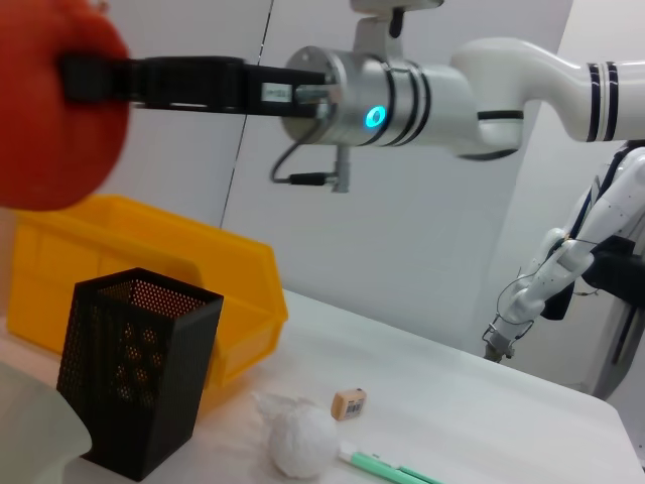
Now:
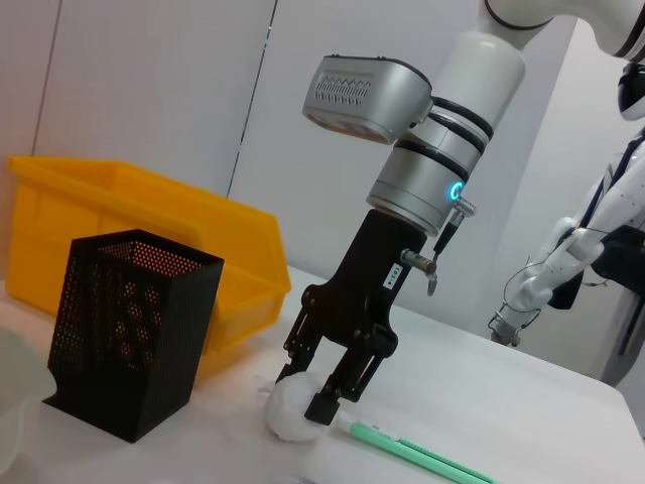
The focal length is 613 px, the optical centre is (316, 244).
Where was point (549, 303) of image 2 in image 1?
[542, 314]
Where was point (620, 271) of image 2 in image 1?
[610, 281]
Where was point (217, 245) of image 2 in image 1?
[215, 278]
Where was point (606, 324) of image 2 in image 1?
[599, 332]
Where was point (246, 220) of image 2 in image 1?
[242, 251]
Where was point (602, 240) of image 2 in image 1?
[591, 251]
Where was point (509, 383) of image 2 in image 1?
[505, 403]
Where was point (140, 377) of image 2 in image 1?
[145, 417]
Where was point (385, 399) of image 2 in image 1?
[384, 425]
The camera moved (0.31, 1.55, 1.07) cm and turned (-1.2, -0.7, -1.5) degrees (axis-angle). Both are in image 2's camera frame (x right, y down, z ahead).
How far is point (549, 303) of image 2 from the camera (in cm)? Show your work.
Match in image 1: (542, 314)
Lens distortion: small
Corrected for the turn = (542, 314) rotated by (1.2, 0.7, 1.5) degrees = (548, 307)
Shift in y = 307 - 303 = 4 px, too small to triangulate
Estimated depth: about 203.1 cm
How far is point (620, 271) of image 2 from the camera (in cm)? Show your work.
Match in image 1: (610, 281)
Lens distortion: small
Corrected for the turn = (610, 281) rotated by (1.2, 0.7, 1.5) degrees = (618, 276)
Shift in y = 276 - 271 = 5 px, too small to triangulate
Estimated depth: about 192.0 cm
